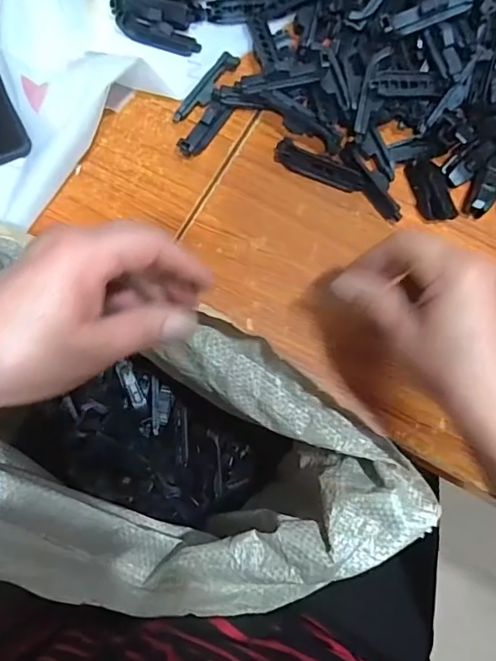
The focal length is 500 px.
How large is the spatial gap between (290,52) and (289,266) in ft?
0.626

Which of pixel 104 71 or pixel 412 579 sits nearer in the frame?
pixel 104 71

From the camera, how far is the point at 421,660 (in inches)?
16.91

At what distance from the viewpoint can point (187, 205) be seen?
15.87 inches

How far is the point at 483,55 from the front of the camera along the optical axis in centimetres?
40.5

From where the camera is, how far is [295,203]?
0.411m

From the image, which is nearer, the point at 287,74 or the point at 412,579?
the point at 287,74

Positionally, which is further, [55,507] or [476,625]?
[476,625]

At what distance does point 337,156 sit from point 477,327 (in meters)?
0.214

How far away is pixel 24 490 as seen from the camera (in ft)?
1.224

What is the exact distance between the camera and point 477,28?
0.406 meters

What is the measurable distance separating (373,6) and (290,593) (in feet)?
1.527

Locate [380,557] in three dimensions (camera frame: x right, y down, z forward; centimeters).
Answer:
(9.0, 15.5, 33.9)

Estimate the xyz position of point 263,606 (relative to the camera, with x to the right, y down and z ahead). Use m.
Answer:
(0.011, 0.205, 0.364)

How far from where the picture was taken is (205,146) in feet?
1.371

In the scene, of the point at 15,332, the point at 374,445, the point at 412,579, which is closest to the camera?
the point at 15,332

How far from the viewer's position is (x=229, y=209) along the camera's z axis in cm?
40.3

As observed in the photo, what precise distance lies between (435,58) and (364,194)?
0.374ft

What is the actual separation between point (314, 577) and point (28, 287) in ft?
0.869

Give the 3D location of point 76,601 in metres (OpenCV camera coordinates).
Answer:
(-0.118, 0.186, 0.331)

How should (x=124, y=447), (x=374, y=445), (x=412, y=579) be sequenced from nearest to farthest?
(x=374, y=445), (x=412, y=579), (x=124, y=447)

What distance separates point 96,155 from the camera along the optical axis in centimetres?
41.1

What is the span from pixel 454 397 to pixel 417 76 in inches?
10.31
